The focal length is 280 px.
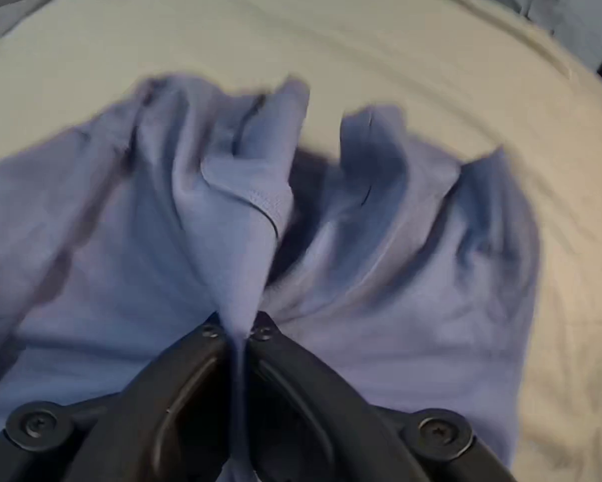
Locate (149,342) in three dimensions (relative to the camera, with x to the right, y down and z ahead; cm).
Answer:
(-6.8, 5.0, 11.5)

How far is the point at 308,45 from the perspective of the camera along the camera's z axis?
8.71 inches

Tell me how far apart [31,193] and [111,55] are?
6.93 inches

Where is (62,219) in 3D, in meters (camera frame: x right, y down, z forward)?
(-0.129, -0.007, 0.117)

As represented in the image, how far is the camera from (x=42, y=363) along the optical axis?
97 mm

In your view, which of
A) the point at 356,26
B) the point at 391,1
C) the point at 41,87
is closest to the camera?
the point at 41,87

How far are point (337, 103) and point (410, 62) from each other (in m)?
0.119

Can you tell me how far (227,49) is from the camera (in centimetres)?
20.7

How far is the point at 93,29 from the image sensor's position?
21.1cm

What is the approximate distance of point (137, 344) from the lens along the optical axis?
113 mm

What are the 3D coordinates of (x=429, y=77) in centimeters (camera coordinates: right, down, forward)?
(13.3, -15.0, 22.9)

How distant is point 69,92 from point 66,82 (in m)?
0.022

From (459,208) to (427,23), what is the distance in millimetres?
311

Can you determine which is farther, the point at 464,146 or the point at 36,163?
the point at 464,146

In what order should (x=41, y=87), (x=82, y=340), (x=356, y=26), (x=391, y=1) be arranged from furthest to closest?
(x=391, y=1), (x=356, y=26), (x=41, y=87), (x=82, y=340)

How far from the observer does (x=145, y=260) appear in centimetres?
12.8

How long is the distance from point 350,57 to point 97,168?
0.229 m

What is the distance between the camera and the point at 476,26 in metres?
0.337

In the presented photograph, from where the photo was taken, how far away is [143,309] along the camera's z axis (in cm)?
12.1

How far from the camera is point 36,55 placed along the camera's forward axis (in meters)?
0.186

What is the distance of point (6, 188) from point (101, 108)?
0.099m

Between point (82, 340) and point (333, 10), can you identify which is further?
point (333, 10)

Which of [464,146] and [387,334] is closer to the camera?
[387,334]
